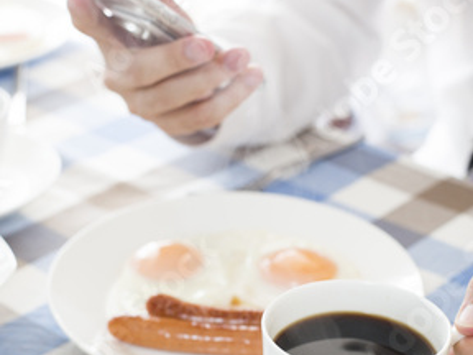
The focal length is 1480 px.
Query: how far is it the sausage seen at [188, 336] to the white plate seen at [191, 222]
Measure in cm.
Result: The straight-line distance between the sausage seen at [188, 336] and the white plate seen at [191, 222] is 14.6 centimetres.
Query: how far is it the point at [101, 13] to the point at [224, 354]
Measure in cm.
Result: The straight-line distance between the point at [101, 13] and the point at [224, 354] is 26.3 centimetres.
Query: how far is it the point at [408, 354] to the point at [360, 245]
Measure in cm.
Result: The straight-line distance between the point at [408, 354] and the point at [360, 245] is 22.4 centimetres.
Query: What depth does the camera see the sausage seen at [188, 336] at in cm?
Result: From where the picture was taken, the sausage seen at [188, 336] is about 84.5 centimetres away.
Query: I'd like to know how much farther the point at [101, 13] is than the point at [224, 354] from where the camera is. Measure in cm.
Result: From the viewpoint, the point at [101, 13] is farther than the point at [224, 354] by approximately 13.0 centimetres.
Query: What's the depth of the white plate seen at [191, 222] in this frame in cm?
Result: The white plate seen at [191, 222] sits 97.7 centimetres from the camera.
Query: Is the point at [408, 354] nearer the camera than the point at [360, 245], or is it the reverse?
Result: The point at [408, 354] and the point at [360, 245] differ in depth, and the closer of them is the point at [408, 354].
